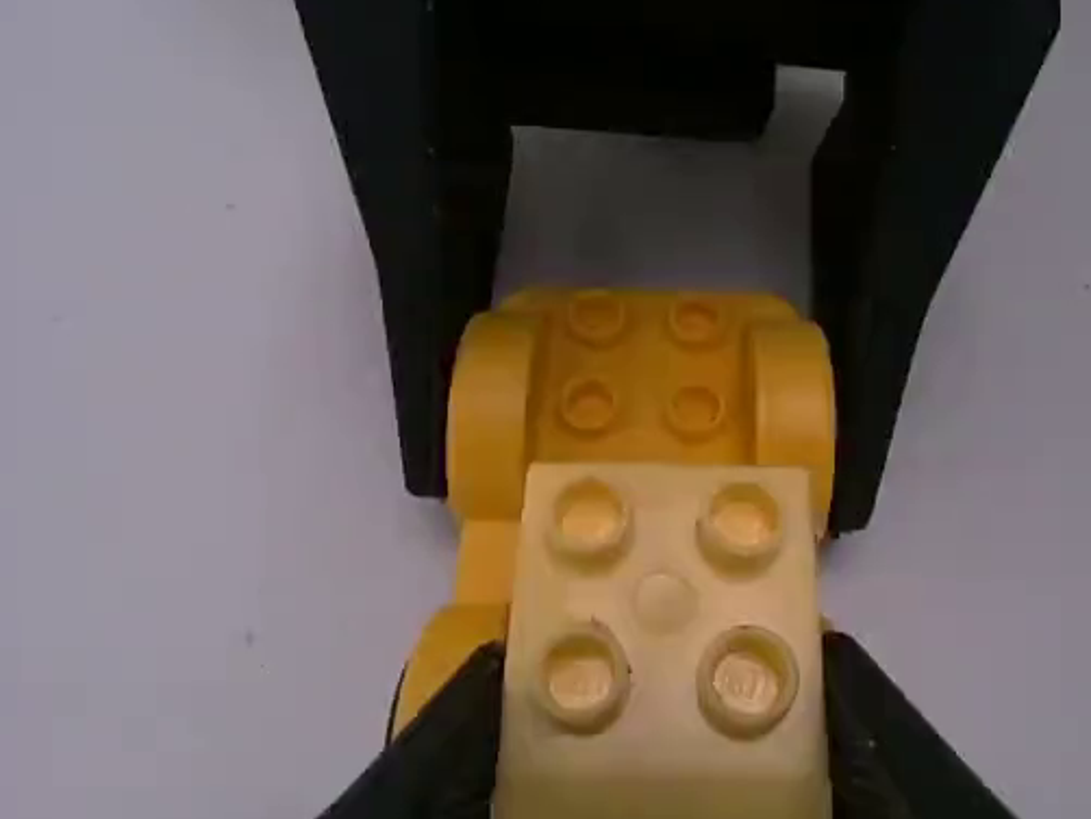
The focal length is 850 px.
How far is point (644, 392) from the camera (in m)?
0.130
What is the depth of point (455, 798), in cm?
6.8
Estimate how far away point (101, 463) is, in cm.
14.8
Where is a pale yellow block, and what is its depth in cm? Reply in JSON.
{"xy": [666, 733], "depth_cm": 8.0}
